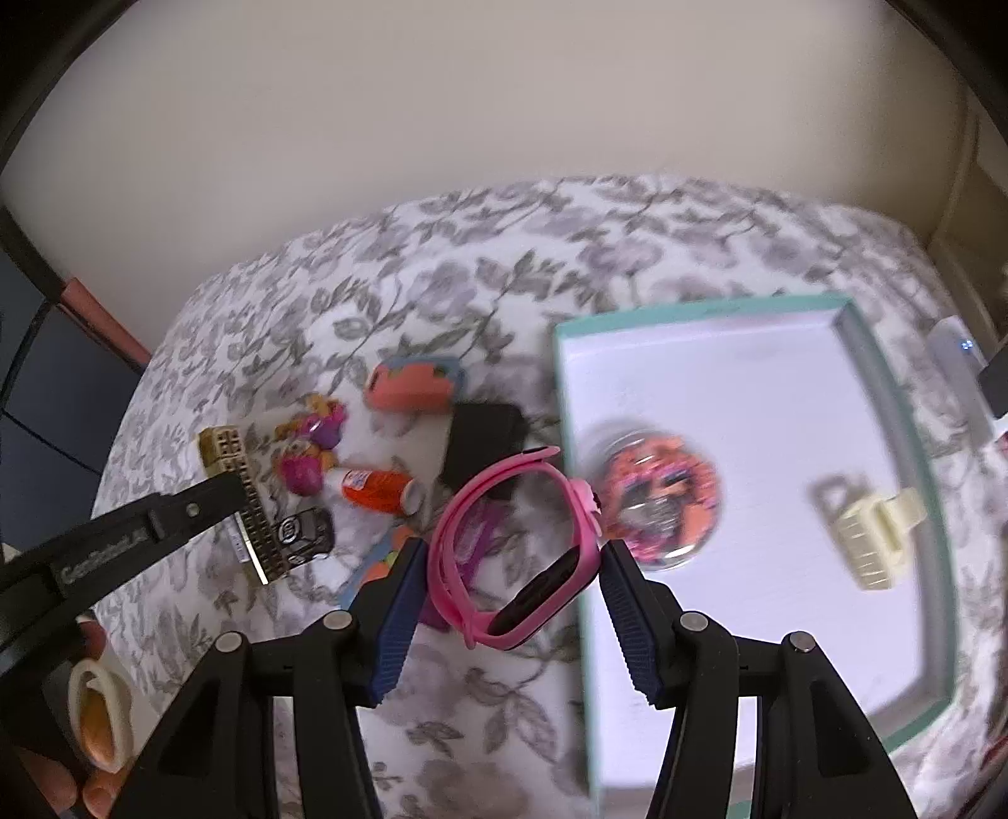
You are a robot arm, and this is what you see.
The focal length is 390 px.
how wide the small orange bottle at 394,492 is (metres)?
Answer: 0.025 m.
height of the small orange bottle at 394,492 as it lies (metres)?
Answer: 0.019 m.
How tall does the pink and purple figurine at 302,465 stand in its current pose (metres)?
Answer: 0.036 m.
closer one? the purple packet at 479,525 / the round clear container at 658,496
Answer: The round clear container.
